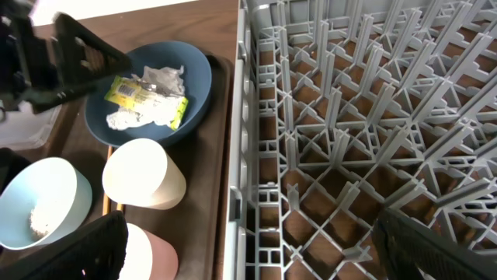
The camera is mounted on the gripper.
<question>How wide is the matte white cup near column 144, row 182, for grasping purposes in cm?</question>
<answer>9.2</answer>
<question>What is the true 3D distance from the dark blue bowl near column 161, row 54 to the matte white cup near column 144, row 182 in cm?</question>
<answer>24.2</answer>
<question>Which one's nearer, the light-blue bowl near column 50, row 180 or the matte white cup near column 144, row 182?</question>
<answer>matte white cup</answer>
